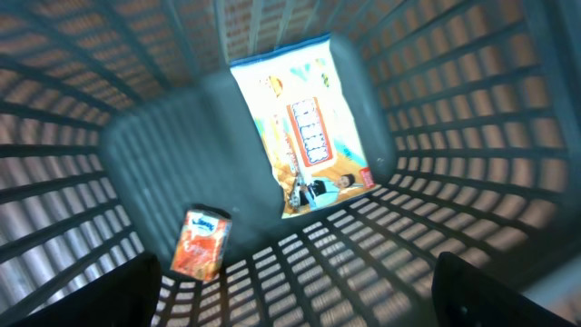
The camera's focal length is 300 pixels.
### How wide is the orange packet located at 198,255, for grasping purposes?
Approximately 0.054 meters

